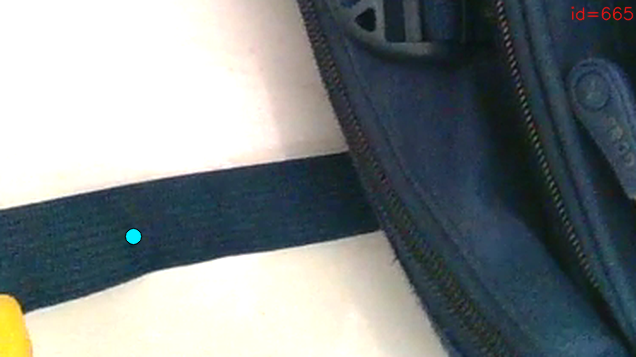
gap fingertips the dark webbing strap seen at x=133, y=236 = 10.4 centimetres.
